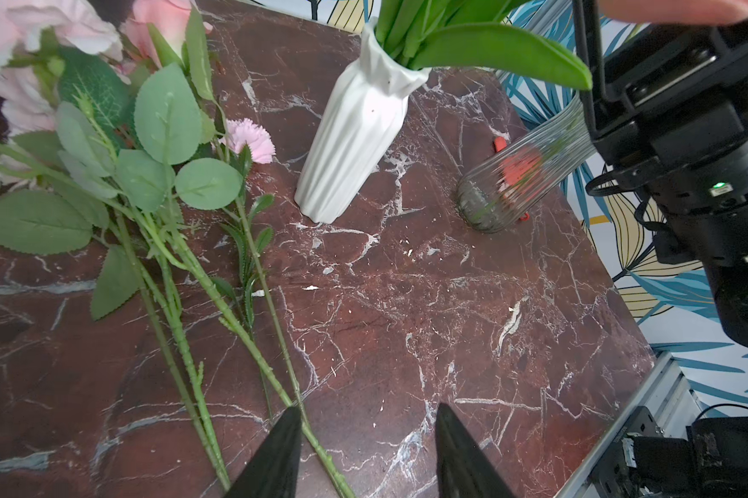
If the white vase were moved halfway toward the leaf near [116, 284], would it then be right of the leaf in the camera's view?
yes

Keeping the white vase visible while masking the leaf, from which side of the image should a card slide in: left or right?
left

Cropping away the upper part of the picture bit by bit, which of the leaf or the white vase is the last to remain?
the leaf

